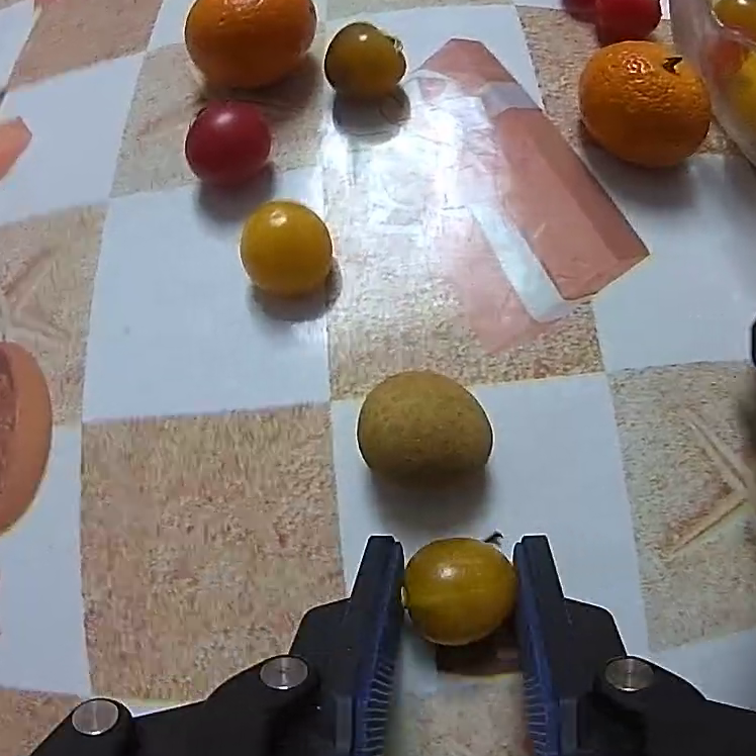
(1) Horizontal position check: is the red tomato located at (230, 139) right or left of the yellow-green fruit located at (421, 427) in the image?
Solution: left
(2) Is the width of the yellow-green fruit located at (421, 427) over 3.8 cm?
Solution: nope
(3) To get the red tomato located at (230, 139) onto the yellow-green fruit located at (421, 427), is the required image direction down or up?
Solution: down
